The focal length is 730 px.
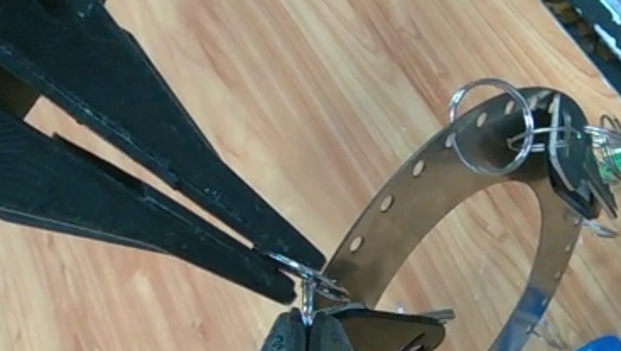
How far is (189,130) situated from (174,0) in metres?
0.382

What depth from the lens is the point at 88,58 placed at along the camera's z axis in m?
0.123

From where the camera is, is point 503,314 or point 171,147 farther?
point 503,314

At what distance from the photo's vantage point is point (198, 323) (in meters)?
0.441

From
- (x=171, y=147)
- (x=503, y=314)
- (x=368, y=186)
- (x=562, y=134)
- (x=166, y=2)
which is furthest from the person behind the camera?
(x=166, y=2)

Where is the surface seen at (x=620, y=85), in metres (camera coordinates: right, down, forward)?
(0.130, -0.038, 0.309)

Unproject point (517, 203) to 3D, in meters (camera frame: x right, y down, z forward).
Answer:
(0.092, 0.013, 0.324)

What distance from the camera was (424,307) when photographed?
34.4 cm

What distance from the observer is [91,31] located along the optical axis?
123 mm

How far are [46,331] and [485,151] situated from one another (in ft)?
1.517

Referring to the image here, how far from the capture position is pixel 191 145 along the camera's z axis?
13.7 centimetres

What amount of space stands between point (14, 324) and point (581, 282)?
44.7cm

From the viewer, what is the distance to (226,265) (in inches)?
5.80

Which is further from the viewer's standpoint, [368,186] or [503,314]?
[368,186]

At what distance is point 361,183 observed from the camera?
0.379m

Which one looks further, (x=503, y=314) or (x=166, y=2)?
(x=166, y=2)

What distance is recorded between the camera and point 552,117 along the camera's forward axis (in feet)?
0.550

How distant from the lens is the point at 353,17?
1.308 feet

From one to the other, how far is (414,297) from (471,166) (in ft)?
0.636

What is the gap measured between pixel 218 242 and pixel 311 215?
25.3 centimetres

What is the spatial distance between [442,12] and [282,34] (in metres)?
0.104

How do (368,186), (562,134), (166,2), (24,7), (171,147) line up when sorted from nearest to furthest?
(24,7)
(171,147)
(562,134)
(368,186)
(166,2)

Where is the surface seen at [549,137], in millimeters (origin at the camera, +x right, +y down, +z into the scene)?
(55, -9, 170)
